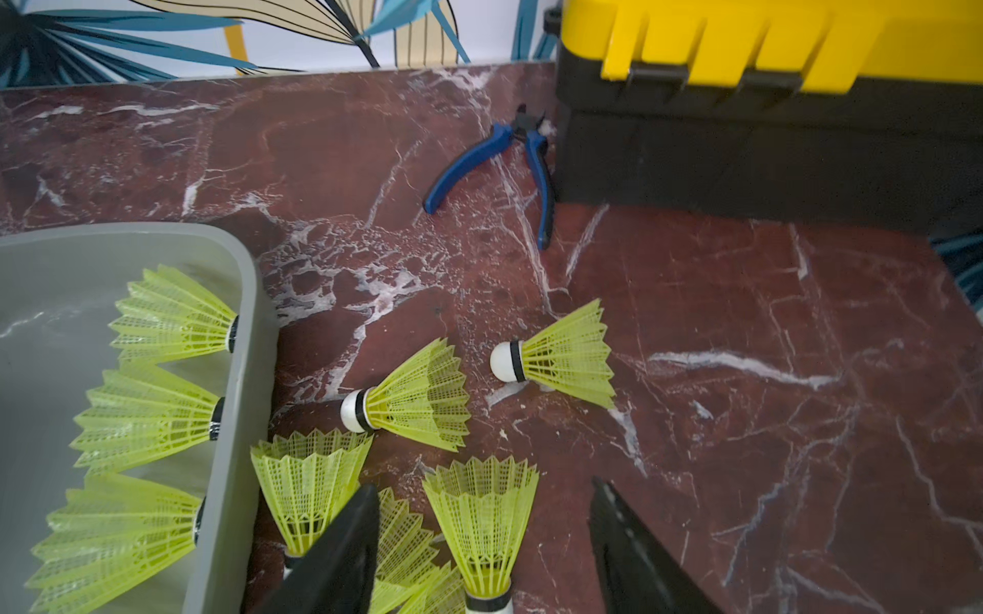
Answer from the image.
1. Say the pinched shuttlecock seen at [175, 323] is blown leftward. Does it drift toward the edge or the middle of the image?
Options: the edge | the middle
the edge
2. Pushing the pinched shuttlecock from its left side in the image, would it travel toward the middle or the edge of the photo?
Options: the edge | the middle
the middle
